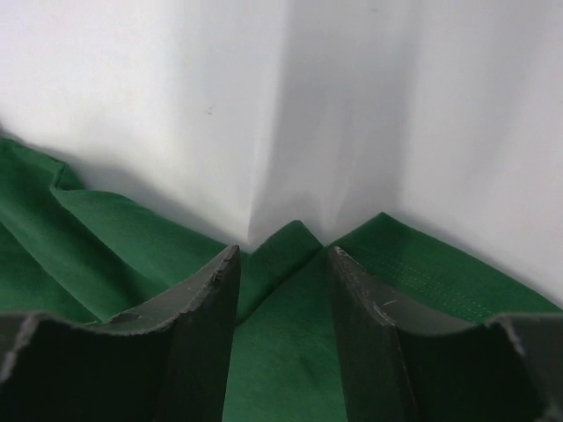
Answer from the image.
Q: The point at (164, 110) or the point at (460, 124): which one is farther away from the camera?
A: point at (164, 110)
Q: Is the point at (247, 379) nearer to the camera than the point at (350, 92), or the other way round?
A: point at (350, 92)
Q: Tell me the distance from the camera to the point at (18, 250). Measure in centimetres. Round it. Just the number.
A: 19
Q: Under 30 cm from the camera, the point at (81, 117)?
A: Yes.
